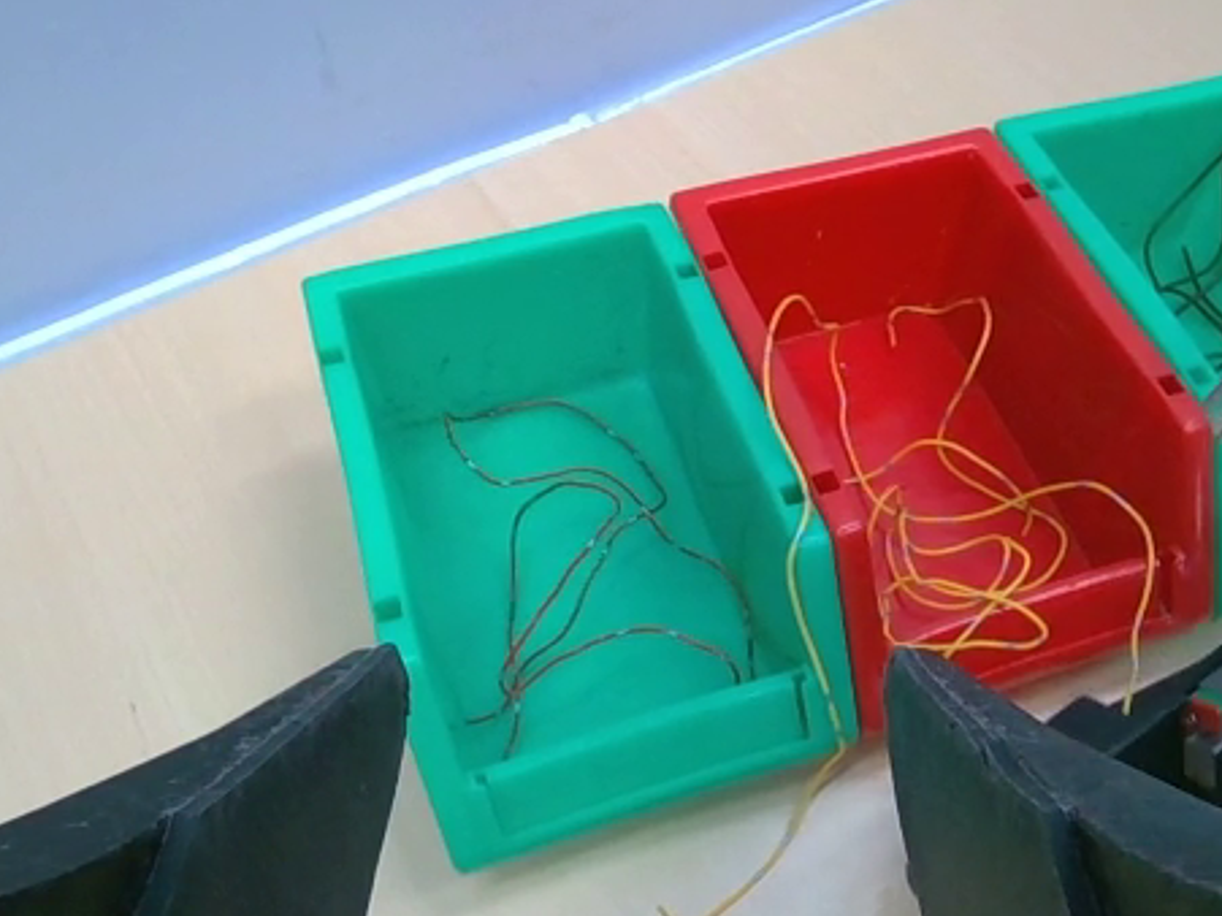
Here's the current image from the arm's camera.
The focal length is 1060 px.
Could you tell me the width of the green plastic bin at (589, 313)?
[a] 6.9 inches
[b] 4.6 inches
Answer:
b
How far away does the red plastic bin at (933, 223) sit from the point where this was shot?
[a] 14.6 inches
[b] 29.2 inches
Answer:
a
